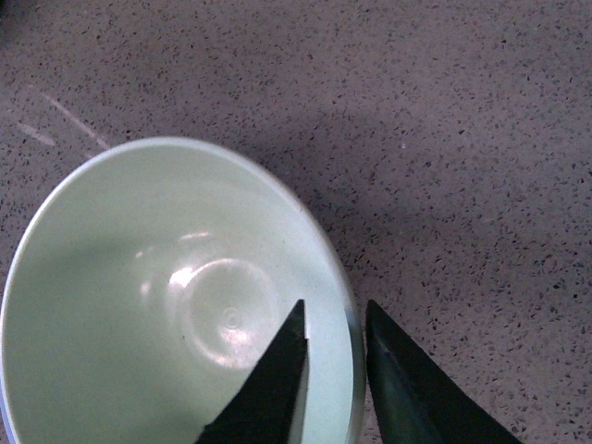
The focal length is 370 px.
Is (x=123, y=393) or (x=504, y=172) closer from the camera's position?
(x=123, y=393)

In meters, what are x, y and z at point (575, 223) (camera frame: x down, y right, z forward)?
(-0.001, 0.130, 0.169)

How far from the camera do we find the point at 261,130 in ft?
0.640

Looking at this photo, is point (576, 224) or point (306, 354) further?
point (576, 224)

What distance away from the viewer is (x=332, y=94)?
19.4 cm

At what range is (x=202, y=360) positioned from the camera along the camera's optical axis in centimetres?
16.5

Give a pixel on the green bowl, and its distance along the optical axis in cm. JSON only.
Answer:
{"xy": [157, 296], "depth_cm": 16.5}

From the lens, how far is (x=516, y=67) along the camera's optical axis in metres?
0.186

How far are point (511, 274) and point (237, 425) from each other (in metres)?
0.155

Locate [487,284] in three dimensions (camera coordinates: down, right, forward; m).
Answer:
(0.027, 0.088, 0.169)

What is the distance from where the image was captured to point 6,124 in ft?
0.706

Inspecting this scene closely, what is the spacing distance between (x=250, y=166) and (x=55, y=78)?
193 millimetres

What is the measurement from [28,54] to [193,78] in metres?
0.109

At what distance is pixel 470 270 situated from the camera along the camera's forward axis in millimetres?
171

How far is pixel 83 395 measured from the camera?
0.451 ft

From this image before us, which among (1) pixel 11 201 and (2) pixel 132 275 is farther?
(1) pixel 11 201

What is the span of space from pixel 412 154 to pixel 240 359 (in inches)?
5.04

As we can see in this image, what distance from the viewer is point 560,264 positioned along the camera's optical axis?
0.547ft
